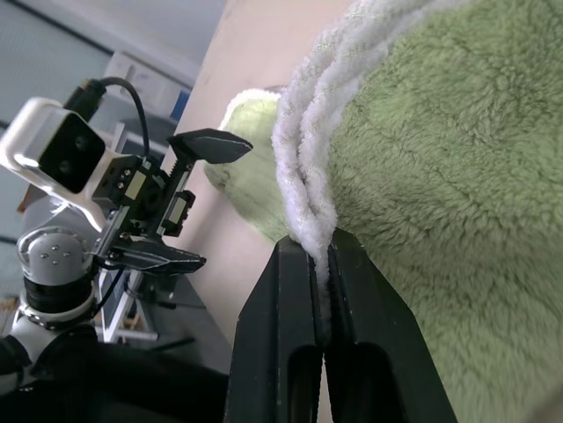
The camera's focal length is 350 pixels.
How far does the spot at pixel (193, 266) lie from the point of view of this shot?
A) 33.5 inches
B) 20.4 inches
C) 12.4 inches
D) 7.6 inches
D) 7.6 inches
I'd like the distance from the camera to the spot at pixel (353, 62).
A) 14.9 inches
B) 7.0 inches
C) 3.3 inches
C) 3.3 inches
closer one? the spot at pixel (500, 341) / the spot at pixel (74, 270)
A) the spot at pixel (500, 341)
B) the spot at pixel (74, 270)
A) the spot at pixel (500, 341)
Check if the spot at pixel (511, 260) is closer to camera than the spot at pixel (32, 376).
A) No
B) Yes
B) Yes
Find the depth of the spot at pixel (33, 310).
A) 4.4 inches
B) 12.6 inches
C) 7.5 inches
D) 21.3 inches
B) 12.6 inches
